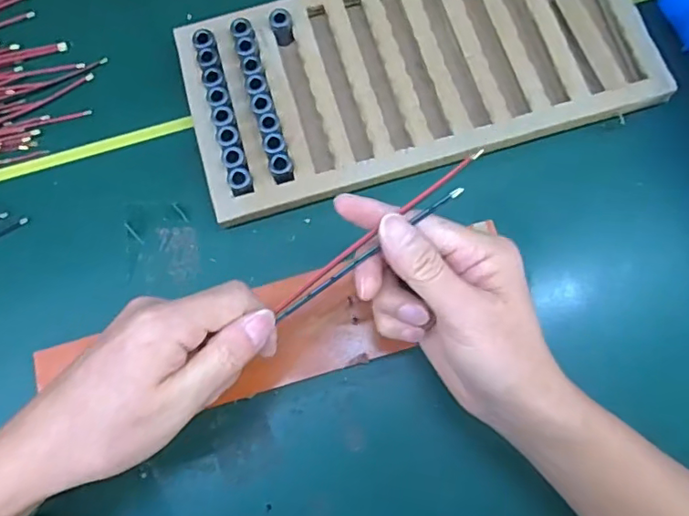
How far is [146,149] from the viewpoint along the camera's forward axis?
0.439 metres

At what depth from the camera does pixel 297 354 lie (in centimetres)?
39.8

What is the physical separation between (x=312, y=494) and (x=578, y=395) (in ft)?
0.628

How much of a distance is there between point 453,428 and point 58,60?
441 mm

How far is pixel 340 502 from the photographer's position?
0.390m

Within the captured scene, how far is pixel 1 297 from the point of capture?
1.375ft

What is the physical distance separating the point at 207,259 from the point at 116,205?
0.087 m

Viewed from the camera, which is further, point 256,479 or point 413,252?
point 256,479

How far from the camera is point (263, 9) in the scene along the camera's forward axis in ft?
1.424

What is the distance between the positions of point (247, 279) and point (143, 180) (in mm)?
118

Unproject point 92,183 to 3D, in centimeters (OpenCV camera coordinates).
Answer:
(-20.4, -6.0, 43.6)

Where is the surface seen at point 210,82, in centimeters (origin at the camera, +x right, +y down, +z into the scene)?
(-10.5, -13.8, 41.8)

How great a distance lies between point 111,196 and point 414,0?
0.296 metres

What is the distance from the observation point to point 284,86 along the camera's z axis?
1.403 feet

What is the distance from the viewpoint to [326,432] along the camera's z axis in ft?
1.301

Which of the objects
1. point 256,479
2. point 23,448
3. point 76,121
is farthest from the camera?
point 76,121

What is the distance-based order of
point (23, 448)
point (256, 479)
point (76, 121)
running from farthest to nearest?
point (76, 121) → point (256, 479) → point (23, 448)

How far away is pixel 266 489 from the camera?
1.275 ft

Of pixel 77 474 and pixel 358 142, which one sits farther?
pixel 358 142

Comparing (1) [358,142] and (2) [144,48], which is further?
(2) [144,48]

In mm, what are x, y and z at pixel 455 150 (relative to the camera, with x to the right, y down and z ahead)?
(84, -81, 408)

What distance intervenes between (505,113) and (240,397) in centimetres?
28.8

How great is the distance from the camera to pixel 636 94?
1.353 ft
